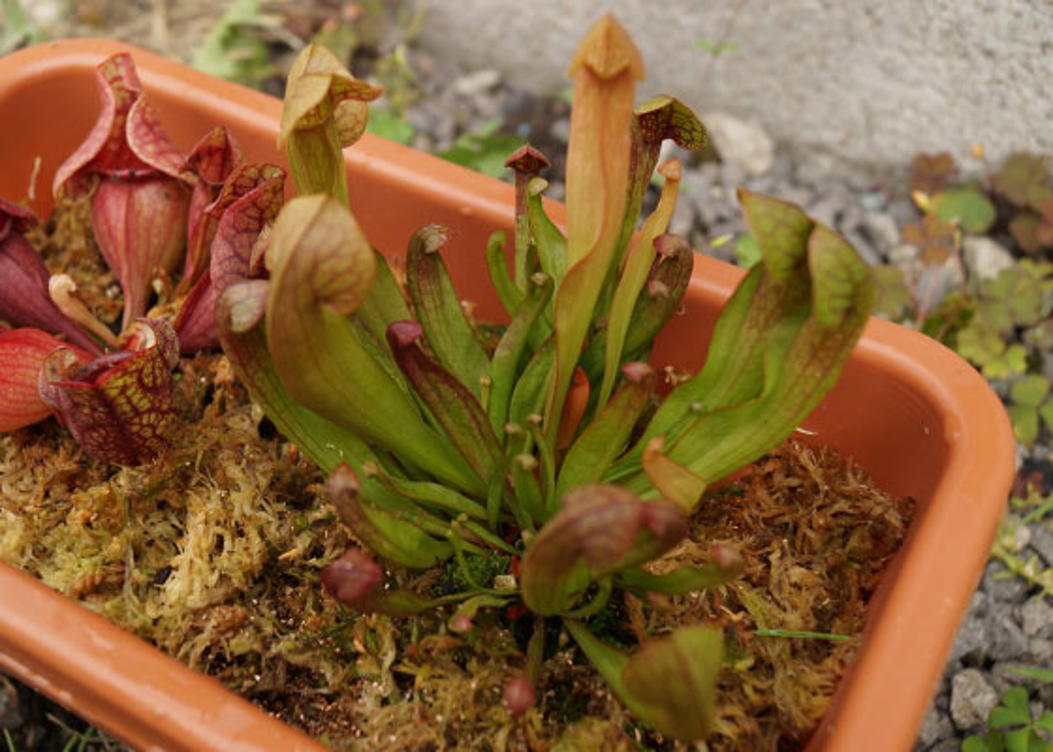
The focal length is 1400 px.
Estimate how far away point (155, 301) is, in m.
0.522
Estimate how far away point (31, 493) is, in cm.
45.7
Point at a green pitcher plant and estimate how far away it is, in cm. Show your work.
Pixel: (546, 382)
Edge pixels: (224, 190), (738, 557)
Size in the image = √((738 - 224)² + (557 - 190)²) = 632 px
Actual size ≈ 17.9 cm
Distance from the camera = focal length · actual size / size in the image = 1400 · 17.9 / 632 = 39.7 cm
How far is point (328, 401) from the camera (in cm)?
38.5
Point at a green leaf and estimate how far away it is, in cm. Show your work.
Pixel: (788, 365)
Edge pixels: (706, 480), (864, 262)
Size in the image = √((864 - 706)² + (480 - 262)²) = 269 px
Actual size ≈ 7.3 cm
Distance from the camera = focal length · actual size / size in the image = 1400 · 7.3 / 269 = 38.0 cm
